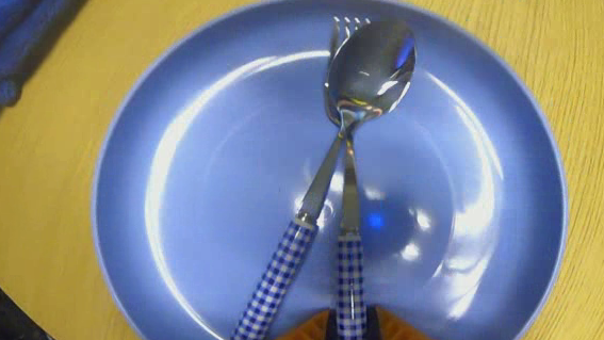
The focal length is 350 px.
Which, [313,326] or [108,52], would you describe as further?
[108,52]

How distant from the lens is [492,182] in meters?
0.141

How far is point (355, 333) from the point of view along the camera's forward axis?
0.413ft

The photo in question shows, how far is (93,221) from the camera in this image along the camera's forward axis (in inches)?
5.22

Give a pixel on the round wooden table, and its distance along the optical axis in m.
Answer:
(602, 134), 0.143 m

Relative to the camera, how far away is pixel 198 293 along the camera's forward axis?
0.150 m

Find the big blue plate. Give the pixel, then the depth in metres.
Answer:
(218, 156), 0.160 metres

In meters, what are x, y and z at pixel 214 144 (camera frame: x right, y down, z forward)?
(-0.041, -0.014, 0.160)

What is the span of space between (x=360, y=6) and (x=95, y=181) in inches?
5.74

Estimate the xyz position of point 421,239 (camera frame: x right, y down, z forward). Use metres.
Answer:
(0.052, 0.035, 0.144)

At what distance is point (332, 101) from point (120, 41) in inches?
6.10

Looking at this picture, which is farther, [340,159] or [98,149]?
[98,149]

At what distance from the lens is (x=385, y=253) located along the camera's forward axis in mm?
145

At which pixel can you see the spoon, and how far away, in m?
(357, 92), 0.149 m

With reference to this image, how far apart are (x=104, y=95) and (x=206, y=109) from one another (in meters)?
0.084

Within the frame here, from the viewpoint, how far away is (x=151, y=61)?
0.604ft

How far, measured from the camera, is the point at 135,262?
0.144 m

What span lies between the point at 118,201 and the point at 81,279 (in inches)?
3.25

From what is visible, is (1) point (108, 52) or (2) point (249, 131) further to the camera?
(1) point (108, 52)

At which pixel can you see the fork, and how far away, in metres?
(352, 284), 0.134 metres

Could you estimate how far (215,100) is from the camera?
16.1 centimetres
